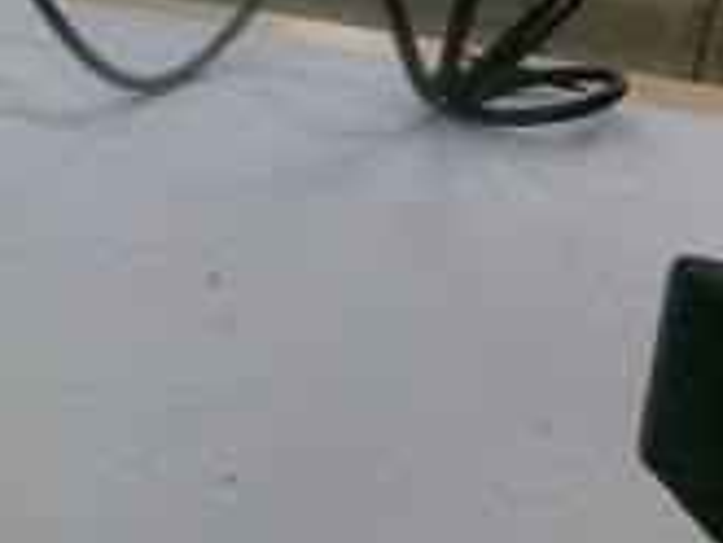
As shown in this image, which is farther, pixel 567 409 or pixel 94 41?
pixel 94 41

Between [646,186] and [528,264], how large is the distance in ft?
0.25

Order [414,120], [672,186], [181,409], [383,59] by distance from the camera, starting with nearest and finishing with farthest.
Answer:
[181,409] < [672,186] < [414,120] < [383,59]

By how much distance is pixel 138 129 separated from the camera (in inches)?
15.02

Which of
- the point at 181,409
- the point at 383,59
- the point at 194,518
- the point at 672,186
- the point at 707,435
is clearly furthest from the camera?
the point at 383,59

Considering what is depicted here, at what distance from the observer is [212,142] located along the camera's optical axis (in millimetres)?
374

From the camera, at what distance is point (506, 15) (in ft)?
5.08

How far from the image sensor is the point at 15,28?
1.616 feet

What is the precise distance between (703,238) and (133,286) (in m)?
0.18

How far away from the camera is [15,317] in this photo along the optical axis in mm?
261

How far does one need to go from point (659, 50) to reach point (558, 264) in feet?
4.19

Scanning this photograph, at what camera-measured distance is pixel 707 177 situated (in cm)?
37.5

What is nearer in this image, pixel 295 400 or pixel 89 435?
pixel 89 435

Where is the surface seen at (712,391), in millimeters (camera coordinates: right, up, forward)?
(30, -10, 93)

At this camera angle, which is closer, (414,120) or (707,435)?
(707,435)

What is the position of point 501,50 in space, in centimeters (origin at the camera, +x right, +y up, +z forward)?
(5.8, 9.7, 43.4)

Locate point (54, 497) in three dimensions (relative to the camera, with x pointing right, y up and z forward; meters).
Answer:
(-0.068, -0.050, 0.204)

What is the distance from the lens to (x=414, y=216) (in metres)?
0.33

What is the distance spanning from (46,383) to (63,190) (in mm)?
114

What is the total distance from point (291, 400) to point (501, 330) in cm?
6.8

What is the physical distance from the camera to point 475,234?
32.6 centimetres

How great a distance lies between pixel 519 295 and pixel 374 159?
9.9 centimetres

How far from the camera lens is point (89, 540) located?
7.68 inches
